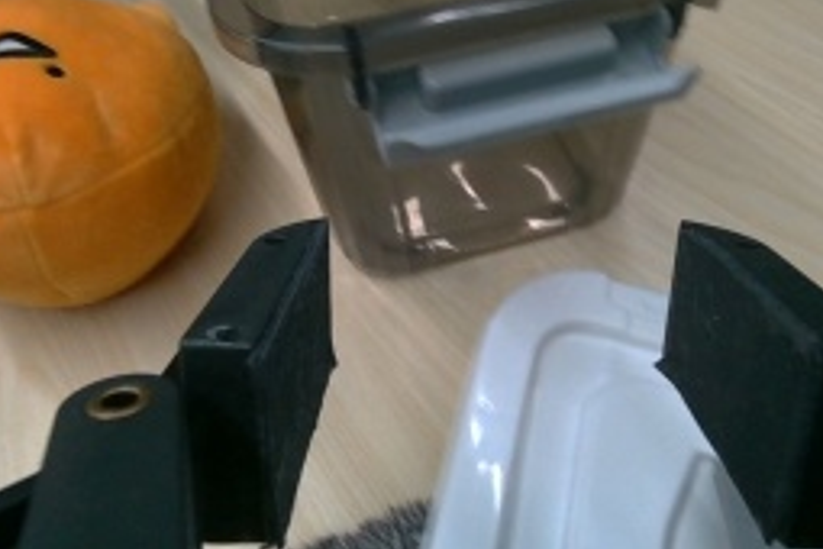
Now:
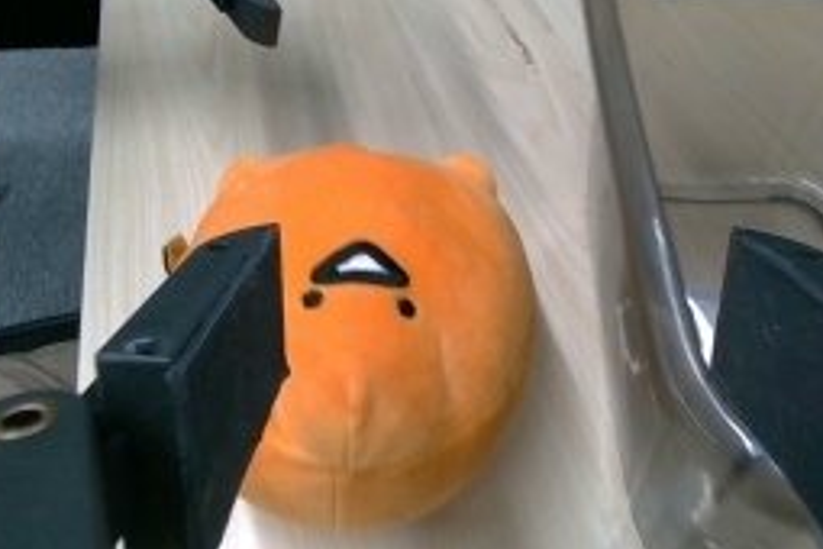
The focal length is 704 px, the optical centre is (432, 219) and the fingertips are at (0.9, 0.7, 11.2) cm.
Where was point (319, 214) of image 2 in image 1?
out of view
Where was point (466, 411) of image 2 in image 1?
[131, 147]
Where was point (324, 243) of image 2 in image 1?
out of view
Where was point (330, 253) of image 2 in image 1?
out of view
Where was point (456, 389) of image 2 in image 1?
[116, 129]
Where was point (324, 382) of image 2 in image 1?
out of view
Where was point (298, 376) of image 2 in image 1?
out of view
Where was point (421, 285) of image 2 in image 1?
[68, 56]
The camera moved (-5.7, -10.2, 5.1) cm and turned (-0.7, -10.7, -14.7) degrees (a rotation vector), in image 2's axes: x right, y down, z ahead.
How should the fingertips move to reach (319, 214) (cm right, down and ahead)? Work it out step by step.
In image 1: out of view, so can't triangulate
Depth by eye ≈ 21.4 cm
Right of the camera = (x - centre x) · depth / focal length = (319 - 432) · 21.4 / 704 = -3.4 cm
Down from the camera = (y - centre y) · depth / focal length = (214 - 219) · 21.4 / 704 = -0.2 cm
From the fingertips = (right, down, depth) - fingertips = (-3.4, -0.2, 21.4) - (0.9, 0.7, 11.2) = (-4.3, -0.9, 10.2) cm
Would closing now pinch that exact spot? no
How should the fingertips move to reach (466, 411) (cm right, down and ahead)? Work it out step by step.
In image 1: (131, 147)
Lens distortion: small
Without the rotation = (131, 147) rotated by (0.7, 10.7, 14.7) degrees = (302, 89)
Parallax in y = 89 - 411 = -322 px
Pixels from centre = 89 - 219 = -130 px
Depth = (focal length · move down - pixels from centre · move ahead) / parallax = (704 · (-10.2) - (-130) · 5.1) / (-322) = (-7180.8 - (-663)) / (-322) = -6517.8 / (-322) = 20.2 cm
Right of the camera = (x - centre x) · depth / focal length = (466 - 432) · 20.2 / 704 = 1.0 cm
Down from the camera = (y - centre y) · depth / focal length = (411 - 219) · 20.2 / 704 = 5.5 cm
From the fingertips = (right, down, depth) - fingertips = (1.0, 5.5, 20.2) - (0.9, 0.7, 11.2) = (0.1, 4.8, 9.0) cm
Would closing now pinch that exact spot? no
